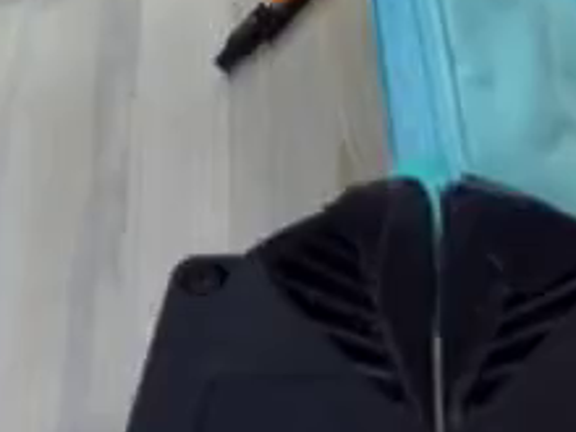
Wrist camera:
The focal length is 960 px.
Q: What's the depth of the surface at (19,134) in this frame in centimetres? Digits only.
A: 44.6
Q: how about the surface at (496,43), is it farther than 60 cm from the camera
A: no
Q: Could you estimate how far the surface at (132,346) is from the camera in centimetres? Digits only.
A: 36.4
Q: What distance separates the surface at (1,270) from the camera in centimetres? Digits only.
A: 41.1
Q: Let me know the depth of the surface at (250,189). Give it in centimetres. Digits only.
A: 37.3
